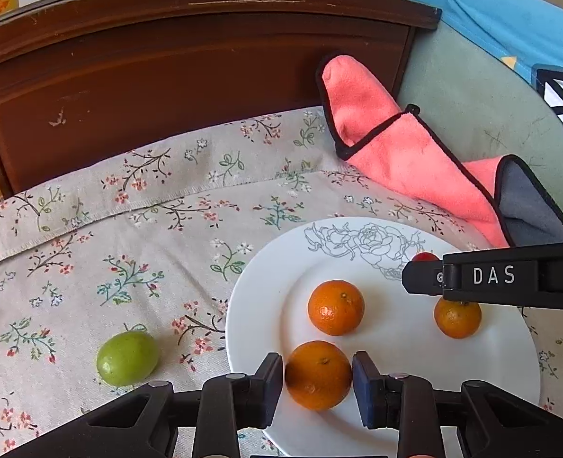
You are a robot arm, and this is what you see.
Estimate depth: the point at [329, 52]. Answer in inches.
13.4 in

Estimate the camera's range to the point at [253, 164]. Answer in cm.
32.9 cm

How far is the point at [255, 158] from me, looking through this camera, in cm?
32.7 cm

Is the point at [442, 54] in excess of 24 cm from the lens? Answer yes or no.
Yes

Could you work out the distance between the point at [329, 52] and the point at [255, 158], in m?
0.142 m

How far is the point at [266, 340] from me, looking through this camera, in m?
0.191 m

